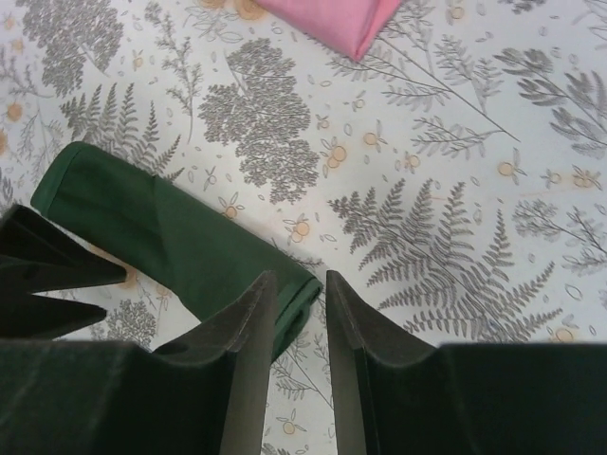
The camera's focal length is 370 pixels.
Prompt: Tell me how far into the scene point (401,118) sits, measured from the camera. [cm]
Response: Around 25.1 centimeters.

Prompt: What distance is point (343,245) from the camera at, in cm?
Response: Around 26.4 centimeters.

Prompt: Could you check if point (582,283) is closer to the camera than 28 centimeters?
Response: Yep.

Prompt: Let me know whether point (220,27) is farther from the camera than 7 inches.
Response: Yep.

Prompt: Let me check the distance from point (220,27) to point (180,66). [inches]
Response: Around 1.8 inches.

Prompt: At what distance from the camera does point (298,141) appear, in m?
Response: Around 0.275 meters.

